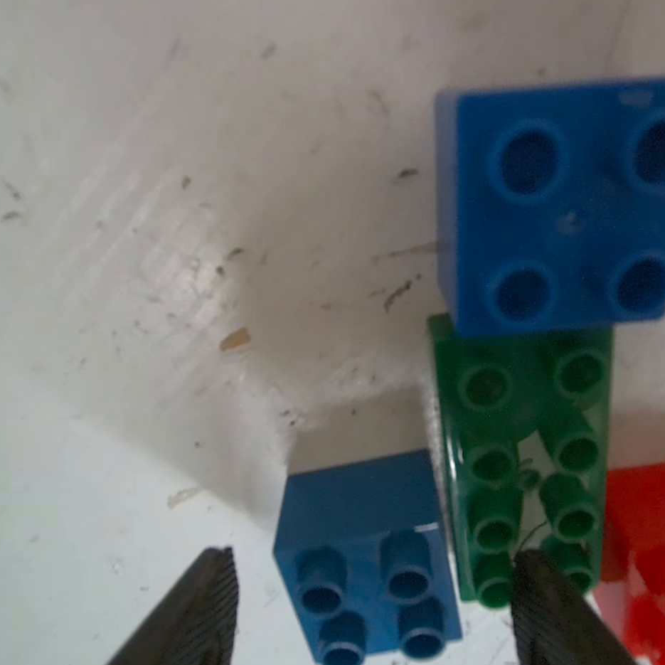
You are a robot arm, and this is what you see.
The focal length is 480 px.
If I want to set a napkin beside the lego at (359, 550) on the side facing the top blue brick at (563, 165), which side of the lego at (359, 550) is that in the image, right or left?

right

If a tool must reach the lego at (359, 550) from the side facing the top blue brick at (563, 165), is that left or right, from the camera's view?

right

